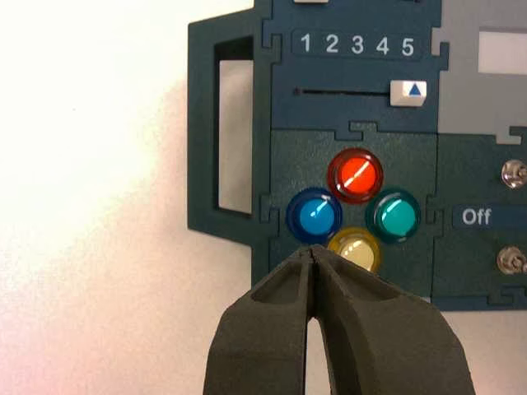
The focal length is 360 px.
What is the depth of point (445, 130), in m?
0.211
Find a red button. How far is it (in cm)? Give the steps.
Location: (355, 175)
Edge pixels: (335, 195), (375, 155)
Size in the image = sqrt((375 - 335)^2 + (195 - 155)^2) = 57 px
Physical size: about 3.2 cm
Depth = focal length * physical size / size in the image = 360 * 3.2 / 57 = 20.2 cm
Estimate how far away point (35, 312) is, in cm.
28.3
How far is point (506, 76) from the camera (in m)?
0.213
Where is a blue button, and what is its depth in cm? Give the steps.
Location: (314, 216)
Edge pixels: (286, 215), (342, 215)
Size in the image = 342 - 286 = 56 px
Physical size: about 3.2 cm
Depth = focal length * physical size / size in the image = 360 * 3.2 / 56 = 20.6 cm
